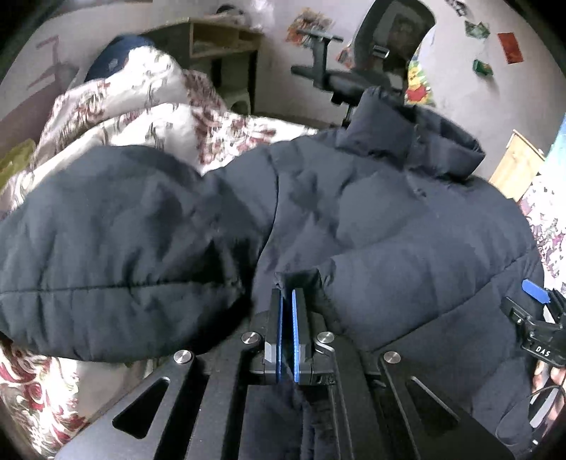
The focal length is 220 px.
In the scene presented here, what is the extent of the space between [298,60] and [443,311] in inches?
69.74

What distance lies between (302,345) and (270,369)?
1.5 centimetres

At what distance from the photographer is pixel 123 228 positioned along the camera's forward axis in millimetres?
103

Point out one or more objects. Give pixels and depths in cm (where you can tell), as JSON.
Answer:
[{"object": "floral quilt", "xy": [141, 105], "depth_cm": 26.9}, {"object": "wooden desk", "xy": [219, 38]}, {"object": "large dark navy puffer jacket", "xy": [371, 219], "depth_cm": 19.0}]

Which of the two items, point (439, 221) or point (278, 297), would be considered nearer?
point (278, 297)

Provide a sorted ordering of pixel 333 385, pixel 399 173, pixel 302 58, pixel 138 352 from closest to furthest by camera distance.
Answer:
pixel 333 385 → pixel 138 352 → pixel 399 173 → pixel 302 58

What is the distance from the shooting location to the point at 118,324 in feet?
0.272

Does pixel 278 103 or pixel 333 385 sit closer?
pixel 333 385

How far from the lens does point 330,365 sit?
0.065m

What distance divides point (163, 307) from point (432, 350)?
15.6 cm

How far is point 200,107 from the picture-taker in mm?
328

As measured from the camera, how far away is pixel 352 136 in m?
0.263

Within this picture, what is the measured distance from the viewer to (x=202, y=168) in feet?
0.881

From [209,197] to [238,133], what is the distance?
20.8 centimetres

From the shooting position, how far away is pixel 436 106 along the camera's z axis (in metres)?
1.247

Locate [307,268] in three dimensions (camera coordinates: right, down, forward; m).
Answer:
(0.017, 0.021, 0.154)

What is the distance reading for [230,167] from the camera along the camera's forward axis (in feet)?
0.784

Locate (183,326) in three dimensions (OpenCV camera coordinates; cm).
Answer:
(-5.4, 4.7, 10.2)
